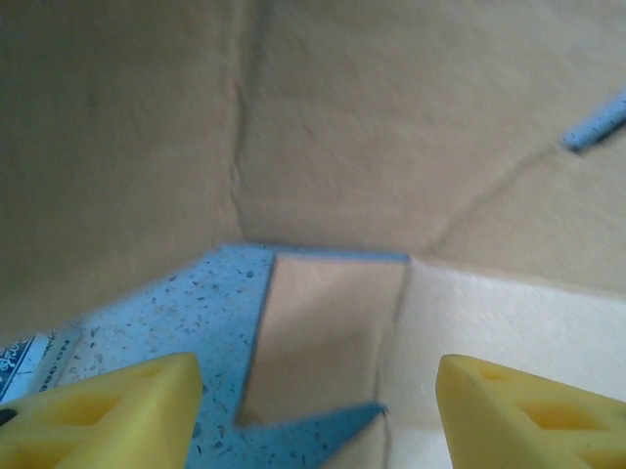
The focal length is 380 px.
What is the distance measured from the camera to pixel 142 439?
0.07 meters

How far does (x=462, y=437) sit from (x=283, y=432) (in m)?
0.09

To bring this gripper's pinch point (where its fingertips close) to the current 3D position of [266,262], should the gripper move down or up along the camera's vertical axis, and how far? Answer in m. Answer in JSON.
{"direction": "up", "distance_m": 0.022}

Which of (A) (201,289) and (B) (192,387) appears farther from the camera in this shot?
(A) (201,289)

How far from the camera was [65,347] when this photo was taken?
5.59 inches

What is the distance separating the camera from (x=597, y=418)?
0.203 ft

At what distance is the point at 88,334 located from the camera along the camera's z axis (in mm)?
145

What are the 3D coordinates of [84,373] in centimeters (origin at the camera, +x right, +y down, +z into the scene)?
(-8.5, 5.2, 14.0)

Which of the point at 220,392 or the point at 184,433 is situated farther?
the point at 220,392

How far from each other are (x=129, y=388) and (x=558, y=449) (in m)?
0.07

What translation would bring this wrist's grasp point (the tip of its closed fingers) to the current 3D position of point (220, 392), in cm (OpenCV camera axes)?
(-3.7, 2.7, 5.3)

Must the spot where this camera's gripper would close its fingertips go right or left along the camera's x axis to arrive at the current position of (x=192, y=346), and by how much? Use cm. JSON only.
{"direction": "left", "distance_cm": 4.9}

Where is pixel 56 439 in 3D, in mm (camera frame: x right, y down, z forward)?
(-40, 32, 58)

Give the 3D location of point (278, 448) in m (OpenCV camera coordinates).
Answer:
(-0.013, 0.082, 0.143)

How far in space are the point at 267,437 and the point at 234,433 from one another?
0.50 inches

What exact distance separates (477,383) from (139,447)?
63mm

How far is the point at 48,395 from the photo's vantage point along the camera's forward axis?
6.9 centimetres

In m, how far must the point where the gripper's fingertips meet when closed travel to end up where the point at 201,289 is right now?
0.08

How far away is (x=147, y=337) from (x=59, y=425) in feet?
0.29

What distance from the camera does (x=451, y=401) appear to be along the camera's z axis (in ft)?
0.28

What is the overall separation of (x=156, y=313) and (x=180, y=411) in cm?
7.8

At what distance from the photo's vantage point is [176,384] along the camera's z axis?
3.14 inches

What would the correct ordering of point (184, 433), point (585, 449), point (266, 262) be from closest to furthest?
1. point (585, 449)
2. point (184, 433)
3. point (266, 262)

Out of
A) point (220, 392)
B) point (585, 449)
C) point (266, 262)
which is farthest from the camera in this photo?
point (266, 262)

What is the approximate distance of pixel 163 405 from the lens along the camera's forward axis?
0.07 meters

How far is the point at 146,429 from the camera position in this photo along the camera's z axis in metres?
0.07

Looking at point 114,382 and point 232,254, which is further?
point 232,254
